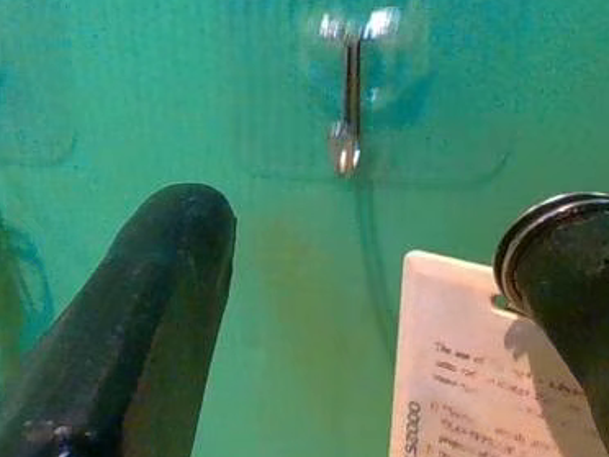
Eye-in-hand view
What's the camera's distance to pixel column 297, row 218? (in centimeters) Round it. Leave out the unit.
15
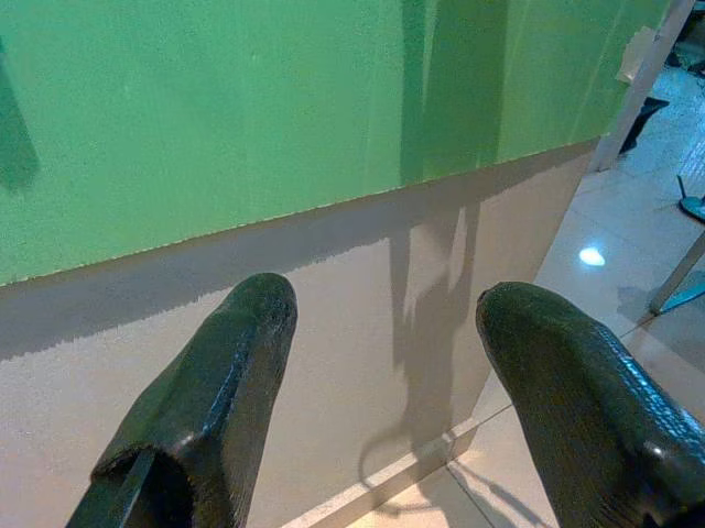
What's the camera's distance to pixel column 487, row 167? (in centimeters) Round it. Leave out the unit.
40
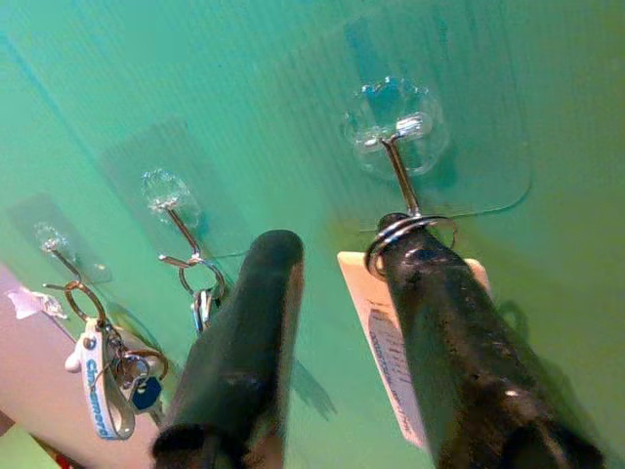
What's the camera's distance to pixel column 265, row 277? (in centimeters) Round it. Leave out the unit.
8
